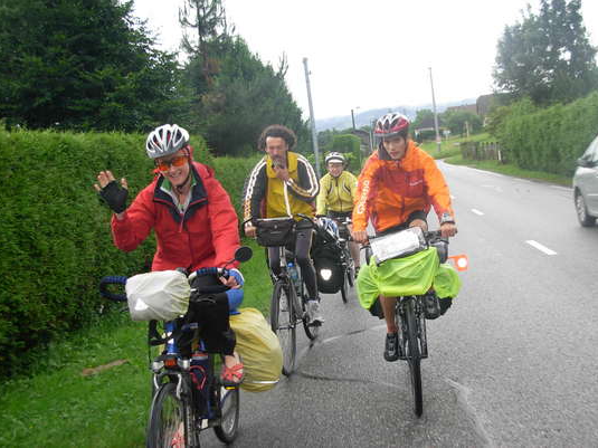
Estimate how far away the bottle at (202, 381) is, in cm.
332.0
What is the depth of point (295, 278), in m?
5.620
